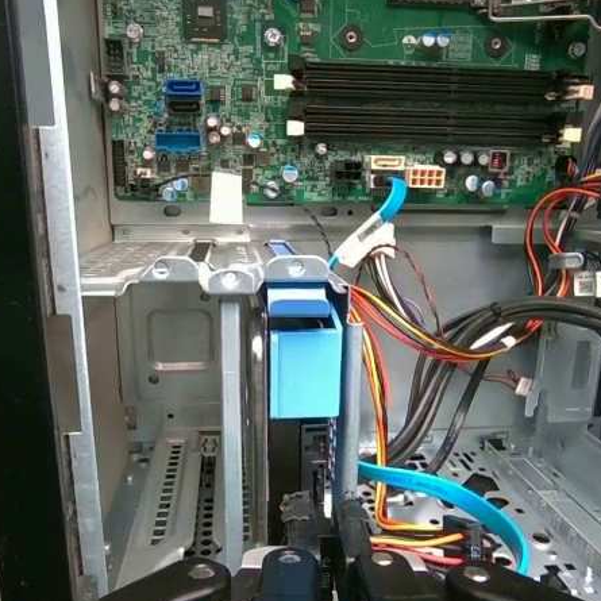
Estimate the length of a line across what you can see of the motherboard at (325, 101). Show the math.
Real size ~ 24.0 cm
Edge pixels: (106, 101), (580, 101)
Size in the image = 580 - 106 = 474 px
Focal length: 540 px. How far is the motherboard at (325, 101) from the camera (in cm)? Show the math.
Distance = focal length * real size / size in the image = 540 * 24.0 / 474 = 27.3 cm
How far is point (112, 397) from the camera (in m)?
0.279
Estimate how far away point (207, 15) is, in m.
0.255
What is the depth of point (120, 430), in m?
0.288
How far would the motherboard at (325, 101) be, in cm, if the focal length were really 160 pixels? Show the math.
Distance = focal length * real size / size in the image = 160 * 24.0 / 474 = 8.1 cm
